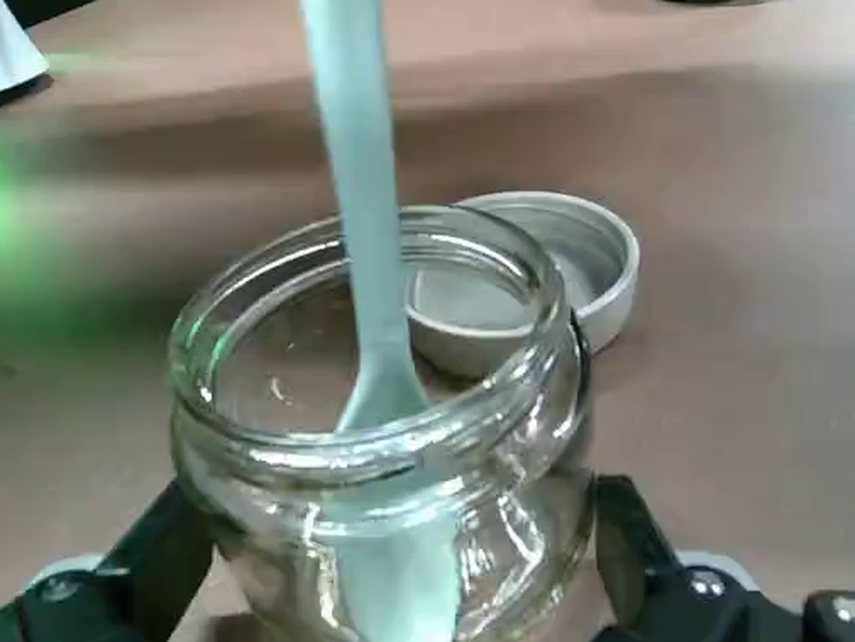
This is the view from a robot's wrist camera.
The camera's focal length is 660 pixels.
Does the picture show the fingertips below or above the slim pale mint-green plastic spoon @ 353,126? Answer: In the picture, the fingertips are below the slim pale mint-green plastic spoon @ 353,126.
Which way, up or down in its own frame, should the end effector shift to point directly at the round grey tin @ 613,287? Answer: Shift up.
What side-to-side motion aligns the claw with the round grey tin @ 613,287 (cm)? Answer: 5.9 centimetres right or so.
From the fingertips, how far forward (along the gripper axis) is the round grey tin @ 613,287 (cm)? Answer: 4.5 centimetres.
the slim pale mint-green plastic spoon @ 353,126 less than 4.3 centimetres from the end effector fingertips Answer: Nope
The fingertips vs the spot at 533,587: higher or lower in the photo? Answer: The fingertips are higher in the photo.
